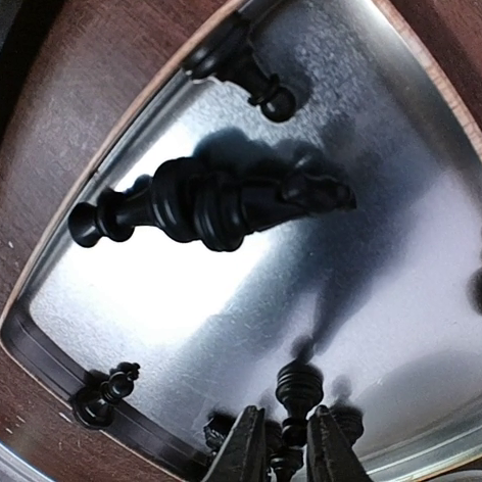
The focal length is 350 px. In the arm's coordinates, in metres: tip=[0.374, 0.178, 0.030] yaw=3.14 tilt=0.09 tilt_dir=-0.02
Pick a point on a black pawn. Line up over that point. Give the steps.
Black pawn: pixel (94, 404)
Going straight down, the gripper lands at: (287, 405)
Error right in the image ≈ -0.079 m
Error up in the image ≈ -0.021 m
Image right, in the arm's axes = (cos(yaw), sin(yaw)) = (cos(3.14), sin(3.14)) = (-1.000, 0.002)
Image up, in the arm's axes = (-sin(yaw), cos(yaw)) = (-0.002, -1.000)
Move = error right × image right + error up × image up = -0.079 × (-1.000, 0.002) + (-0.021) × (-0.002, -1.000) = (0.079, 0.021) m
Target = tip + move = (0.374, 0.178) + (0.079, 0.021) = (0.453, 0.199) m
Distance to move = √(0.079² + 0.021²) = 0.082 m
Already lined up (within 0.02 m)? 0.082 ≥ 0.02, so no
